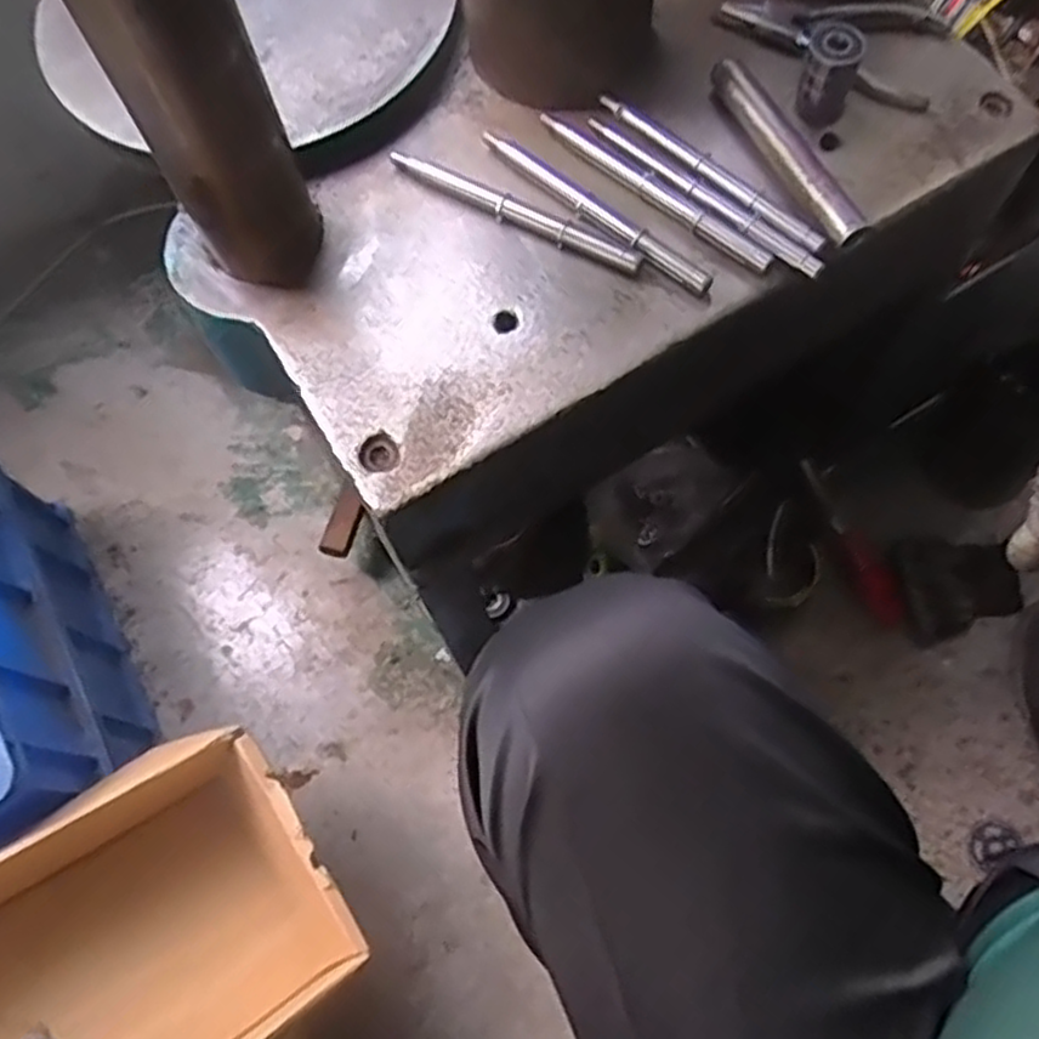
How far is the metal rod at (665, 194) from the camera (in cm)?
49.0
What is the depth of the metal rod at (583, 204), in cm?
48.7
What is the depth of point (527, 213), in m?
0.487
